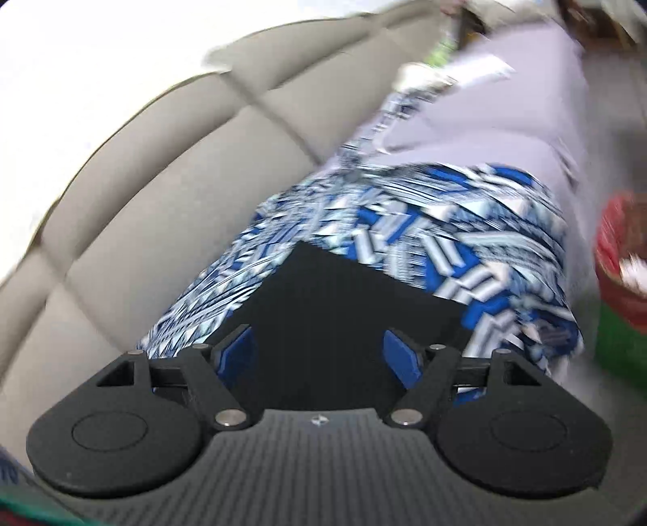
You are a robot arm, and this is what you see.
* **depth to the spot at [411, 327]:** 22 centimeters
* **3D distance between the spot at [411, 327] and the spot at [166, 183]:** 59 centimeters
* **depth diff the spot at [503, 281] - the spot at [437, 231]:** -5 centimeters
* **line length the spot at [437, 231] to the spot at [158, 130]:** 65 centimeters
